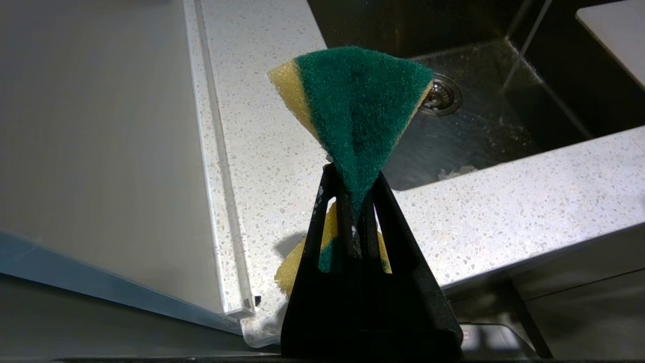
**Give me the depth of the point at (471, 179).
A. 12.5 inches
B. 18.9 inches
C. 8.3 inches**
A.

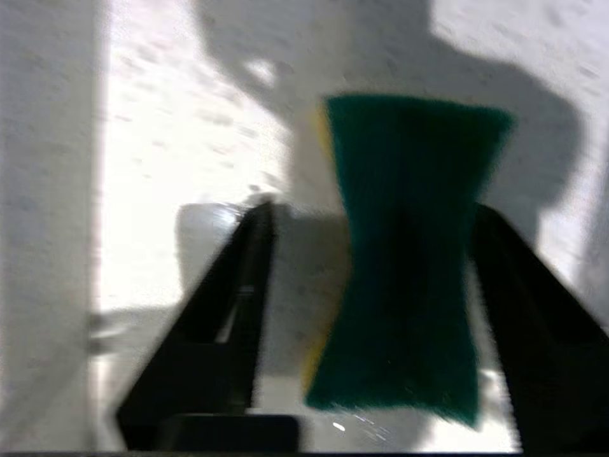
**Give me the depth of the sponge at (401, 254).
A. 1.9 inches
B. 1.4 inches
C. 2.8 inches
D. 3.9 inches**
D.

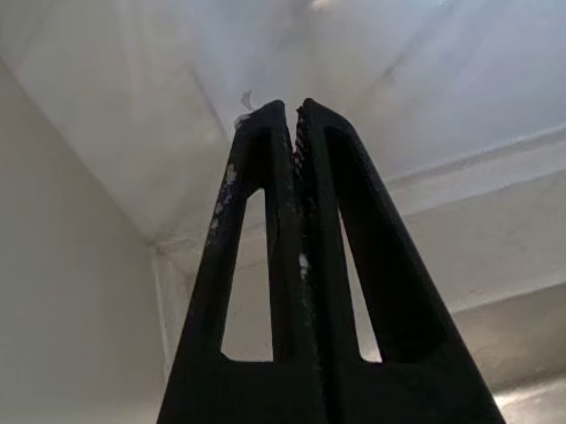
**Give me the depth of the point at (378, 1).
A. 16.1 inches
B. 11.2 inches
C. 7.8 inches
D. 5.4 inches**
A.

